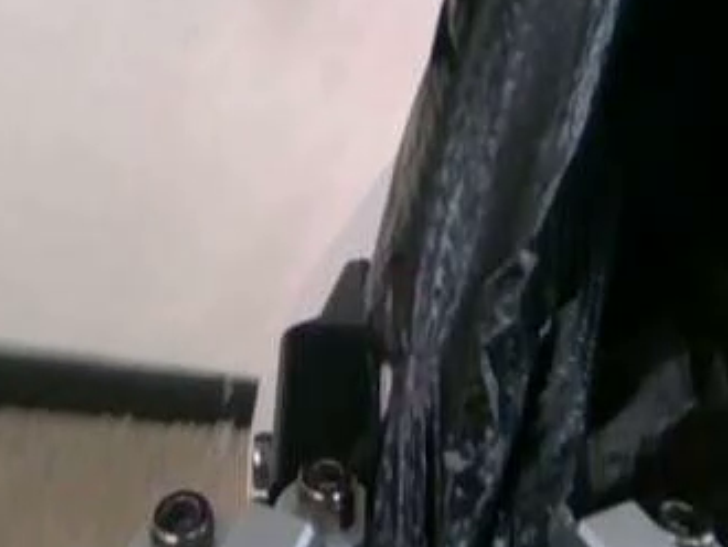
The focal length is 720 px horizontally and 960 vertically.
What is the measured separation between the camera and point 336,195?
0.60 m

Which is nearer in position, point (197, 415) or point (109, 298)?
point (109, 298)

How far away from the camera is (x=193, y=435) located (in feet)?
2.27

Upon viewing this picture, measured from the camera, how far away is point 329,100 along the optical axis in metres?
0.54

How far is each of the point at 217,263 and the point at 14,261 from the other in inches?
6.23

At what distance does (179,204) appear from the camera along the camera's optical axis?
0.54 m

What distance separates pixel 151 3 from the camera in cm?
44.0

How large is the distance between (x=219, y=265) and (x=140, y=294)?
0.07 meters

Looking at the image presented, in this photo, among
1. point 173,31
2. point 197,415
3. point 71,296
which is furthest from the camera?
point 197,415

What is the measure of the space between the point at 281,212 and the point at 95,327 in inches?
6.74

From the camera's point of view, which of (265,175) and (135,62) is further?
(265,175)

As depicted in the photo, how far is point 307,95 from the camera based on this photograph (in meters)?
0.53

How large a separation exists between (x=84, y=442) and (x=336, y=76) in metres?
0.33

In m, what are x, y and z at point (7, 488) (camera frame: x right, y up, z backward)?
(-0.284, -0.129, -0.549)

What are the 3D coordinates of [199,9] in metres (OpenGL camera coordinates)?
(-0.105, 0.126, -0.456)

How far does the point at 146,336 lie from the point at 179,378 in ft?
0.19

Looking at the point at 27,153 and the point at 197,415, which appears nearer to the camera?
the point at 27,153

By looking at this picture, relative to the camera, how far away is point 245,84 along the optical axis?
1.653 feet

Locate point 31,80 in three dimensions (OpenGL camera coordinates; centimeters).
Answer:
(-20.8, 9.1, -43.9)

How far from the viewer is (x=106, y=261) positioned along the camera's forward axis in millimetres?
549

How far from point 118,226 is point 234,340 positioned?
0.17 metres

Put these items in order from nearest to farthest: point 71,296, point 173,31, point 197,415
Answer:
1. point 173,31
2. point 71,296
3. point 197,415

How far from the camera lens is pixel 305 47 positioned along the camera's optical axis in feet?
1.66
